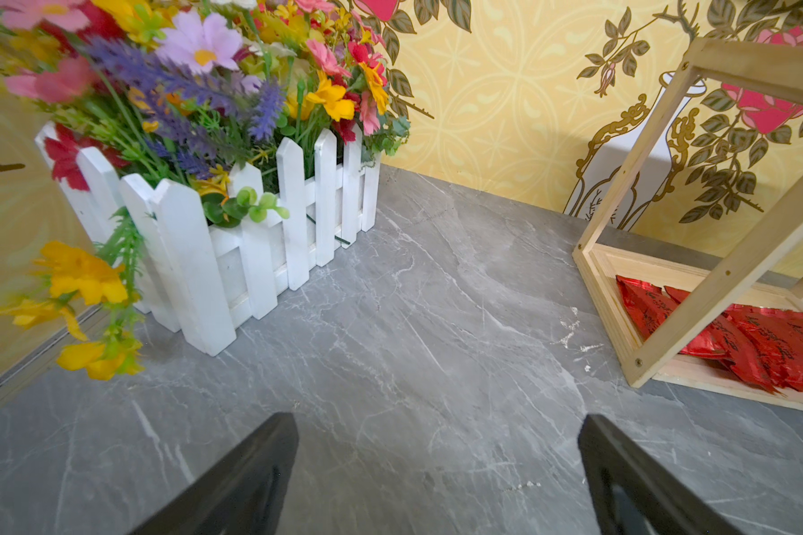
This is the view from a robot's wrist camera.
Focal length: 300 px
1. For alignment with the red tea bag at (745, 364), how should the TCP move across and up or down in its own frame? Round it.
Right: 26 centimetres, down: 10 centimetres.
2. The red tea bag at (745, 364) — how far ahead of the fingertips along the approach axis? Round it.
12 centimetres.
